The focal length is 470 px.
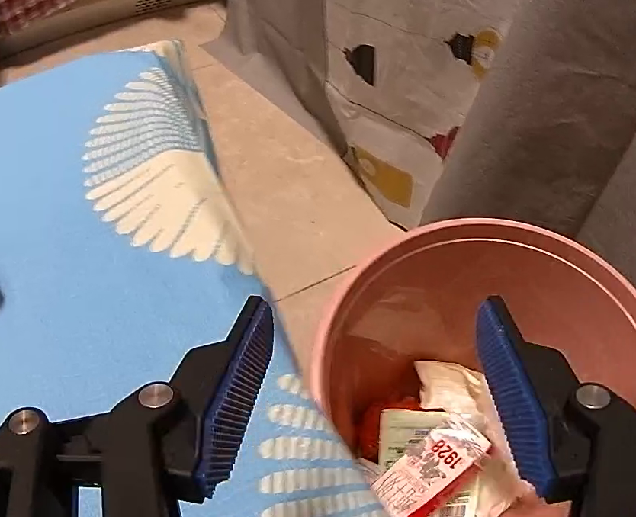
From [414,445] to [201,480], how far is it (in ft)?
1.213

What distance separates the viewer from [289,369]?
0.734ft

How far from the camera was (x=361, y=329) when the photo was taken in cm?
33.8

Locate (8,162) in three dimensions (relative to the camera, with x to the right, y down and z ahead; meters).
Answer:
(-0.246, -0.063, 0.305)

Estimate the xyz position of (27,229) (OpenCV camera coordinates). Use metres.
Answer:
(-0.194, -0.012, 0.270)

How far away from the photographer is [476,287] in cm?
37.2

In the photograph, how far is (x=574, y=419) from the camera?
0.233 ft

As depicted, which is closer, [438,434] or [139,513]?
[139,513]

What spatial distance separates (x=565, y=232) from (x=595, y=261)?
0.305 feet

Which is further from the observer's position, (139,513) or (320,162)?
(320,162)

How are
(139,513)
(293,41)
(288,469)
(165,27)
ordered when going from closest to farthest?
1. (139,513)
2. (288,469)
3. (293,41)
4. (165,27)

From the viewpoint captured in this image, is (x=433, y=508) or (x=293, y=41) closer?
(x=433, y=508)

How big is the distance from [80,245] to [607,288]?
1.206 feet

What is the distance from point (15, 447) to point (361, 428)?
1.342ft

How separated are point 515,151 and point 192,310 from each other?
27.7 centimetres

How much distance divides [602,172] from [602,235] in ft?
0.198

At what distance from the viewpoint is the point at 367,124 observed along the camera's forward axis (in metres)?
0.624

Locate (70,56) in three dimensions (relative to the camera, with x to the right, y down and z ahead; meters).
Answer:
(-0.635, -0.469, 0.975)

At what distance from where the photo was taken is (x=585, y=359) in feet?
1.110

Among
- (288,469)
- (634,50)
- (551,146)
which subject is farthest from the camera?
(551,146)

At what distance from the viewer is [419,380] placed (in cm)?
44.9

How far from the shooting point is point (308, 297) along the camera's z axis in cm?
62.8

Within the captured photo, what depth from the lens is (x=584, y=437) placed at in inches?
2.66
